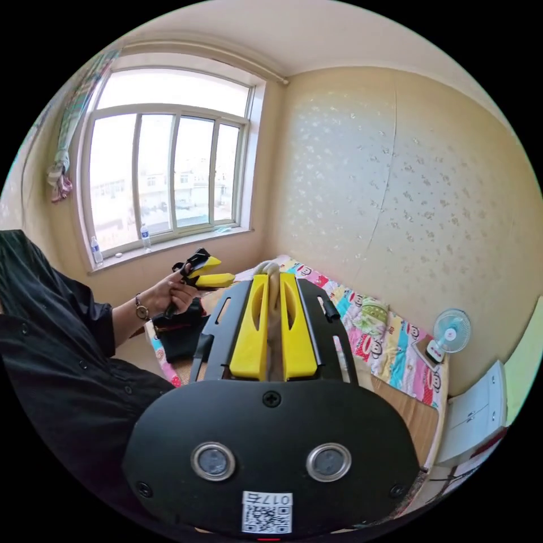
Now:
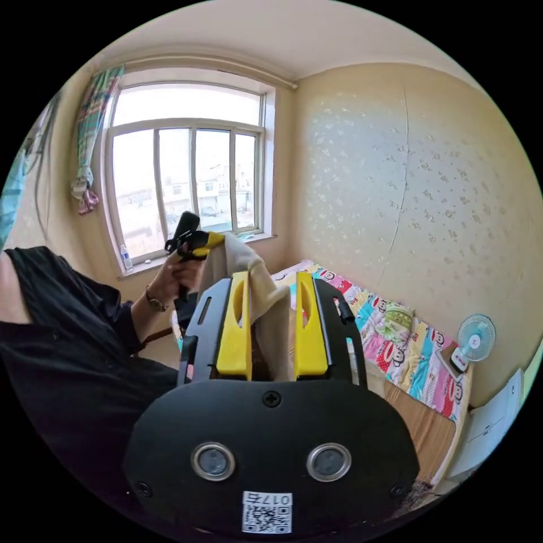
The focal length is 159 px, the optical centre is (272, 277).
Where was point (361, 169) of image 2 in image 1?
[344, 168]
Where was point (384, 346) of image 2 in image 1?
[362, 339]
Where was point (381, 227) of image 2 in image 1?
[360, 225]
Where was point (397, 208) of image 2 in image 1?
[377, 208]
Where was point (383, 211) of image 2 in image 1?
[362, 210]
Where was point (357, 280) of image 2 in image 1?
[333, 275]
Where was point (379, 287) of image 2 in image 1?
[355, 282]
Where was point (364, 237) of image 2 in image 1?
[342, 234]
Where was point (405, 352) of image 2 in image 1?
[382, 345]
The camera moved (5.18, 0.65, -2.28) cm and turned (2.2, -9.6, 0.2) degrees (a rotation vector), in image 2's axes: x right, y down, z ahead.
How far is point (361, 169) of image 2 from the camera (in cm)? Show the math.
Same point in image 1: (344, 168)
Lens distortion: too large to triangulate
Depth by eye ≈ 128.0 cm
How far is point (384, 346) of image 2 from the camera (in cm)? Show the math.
Same point in image 1: (362, 339)
Lens distortion: too large to triangulate
Depth by eye ≈ 105.3 cm
